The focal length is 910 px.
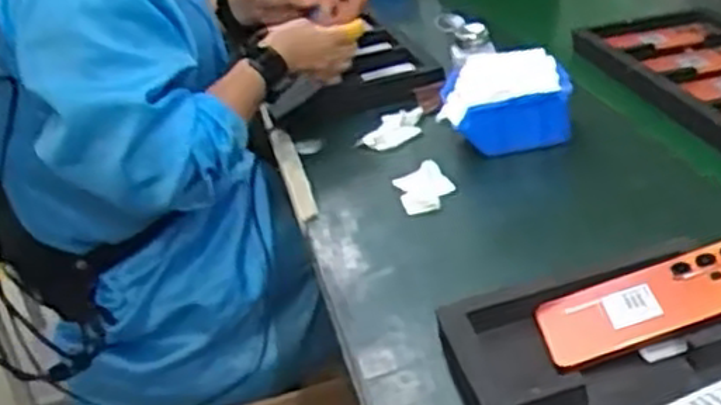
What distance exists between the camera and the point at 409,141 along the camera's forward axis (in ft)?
3.429

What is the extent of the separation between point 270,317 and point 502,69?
46.8cm

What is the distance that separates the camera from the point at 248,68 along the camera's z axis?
1.084m

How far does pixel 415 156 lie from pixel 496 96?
116 millimetres

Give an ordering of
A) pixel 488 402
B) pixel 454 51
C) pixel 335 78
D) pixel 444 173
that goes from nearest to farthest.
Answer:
pixel 488 402, pixel 444 173, pixel 454 51, pixel 335 78

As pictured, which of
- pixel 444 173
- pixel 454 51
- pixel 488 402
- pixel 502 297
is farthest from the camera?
pixel 454 51

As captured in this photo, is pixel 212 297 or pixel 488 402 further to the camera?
pixel 212 297

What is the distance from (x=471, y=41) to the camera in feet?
3.443

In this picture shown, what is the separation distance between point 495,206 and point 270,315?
45.1 centimetres

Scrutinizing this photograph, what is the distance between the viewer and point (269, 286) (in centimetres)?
122.4

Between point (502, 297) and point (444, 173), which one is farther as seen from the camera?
point (444, 173)

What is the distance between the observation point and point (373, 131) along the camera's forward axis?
107.4 centimetres

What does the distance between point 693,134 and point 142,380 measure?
2.452ft

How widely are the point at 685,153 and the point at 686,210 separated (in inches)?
4.58

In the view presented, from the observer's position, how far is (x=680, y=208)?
0.804 metres

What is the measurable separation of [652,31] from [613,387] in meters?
0.801

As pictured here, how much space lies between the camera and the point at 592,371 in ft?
2.000

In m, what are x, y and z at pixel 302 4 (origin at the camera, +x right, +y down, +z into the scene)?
(-0.074, -0.266, 1.257)

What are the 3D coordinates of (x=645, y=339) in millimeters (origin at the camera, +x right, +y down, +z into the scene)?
(196, 95, 608)

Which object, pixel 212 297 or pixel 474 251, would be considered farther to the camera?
pixel 212 297

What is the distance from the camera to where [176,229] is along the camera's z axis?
3.901 ft

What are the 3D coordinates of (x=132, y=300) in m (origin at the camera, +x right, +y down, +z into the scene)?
(-0.272, 0.119, 1.183)

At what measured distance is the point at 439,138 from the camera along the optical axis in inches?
40.48
